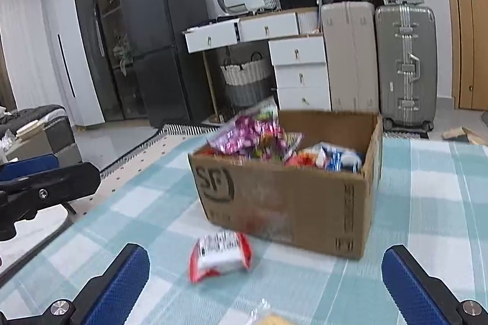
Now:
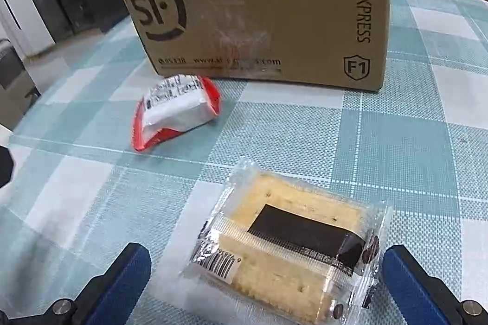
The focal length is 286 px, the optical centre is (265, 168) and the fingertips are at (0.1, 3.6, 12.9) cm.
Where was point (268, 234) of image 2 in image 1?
out of view
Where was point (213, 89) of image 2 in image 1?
[247, 246]
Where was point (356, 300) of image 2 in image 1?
out of view
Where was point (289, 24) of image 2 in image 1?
[301, 214]
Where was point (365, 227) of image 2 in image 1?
out of view
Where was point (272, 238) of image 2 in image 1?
out of view
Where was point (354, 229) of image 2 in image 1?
out of view
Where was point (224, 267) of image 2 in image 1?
out of view
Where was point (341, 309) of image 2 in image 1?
out of view
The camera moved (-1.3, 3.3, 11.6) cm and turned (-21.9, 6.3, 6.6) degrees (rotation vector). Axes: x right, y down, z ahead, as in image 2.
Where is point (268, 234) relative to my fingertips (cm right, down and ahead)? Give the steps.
Same point in image 1: out of view, so can't triangulate
Depth: about 13.2 cm
Right of the camera = (x - centre x) * depth / focal length = (268 - 265) * 13.2 / 286 = 0.1 cm
Down from the camera = (y - centre y) * depth / focal length = (234 - 168) * 13.2 / 286 = 3.0 cm
From the fingertips = (right, down, depth) - fingertips = (0.1, 3.0, 13.2) - (0.1, 3.6, 12.9) = (0.0, -0.6, 0.3) cm
Is that point where the fingertips would close? yes
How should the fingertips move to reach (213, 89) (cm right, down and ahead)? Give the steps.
Same point in image 1: (247, 246)
Lens distortion: too large to triangulate
Depth: about 21.4 cm
Right of the camera: about -4.1 cm
Down from the camera: about -6.2 cm
From the fingertips = (right, down, depth) - fingertips = (-4.1, -6.2, 21.4) - (0.1, 3.6, 12.9) = (-4.2, -9.8, 8.5) cm
Is that point where the fingertips would close? no
